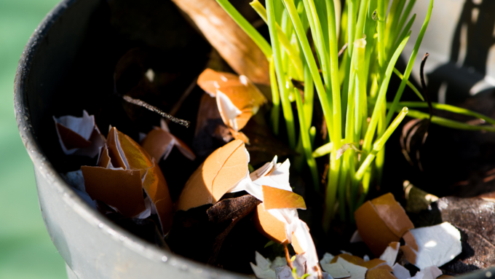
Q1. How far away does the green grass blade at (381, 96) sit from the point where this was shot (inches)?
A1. 8.3 inches

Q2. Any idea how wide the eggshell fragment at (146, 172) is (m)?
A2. 0.027 metres

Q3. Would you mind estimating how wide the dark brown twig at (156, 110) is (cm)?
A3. 0.2 centimetres

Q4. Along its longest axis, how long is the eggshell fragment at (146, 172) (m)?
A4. 0.044 metres

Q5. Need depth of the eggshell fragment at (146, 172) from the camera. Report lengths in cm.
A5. 21.5 centimetres

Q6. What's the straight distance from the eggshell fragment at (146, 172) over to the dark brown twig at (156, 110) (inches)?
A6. 1.1 inches

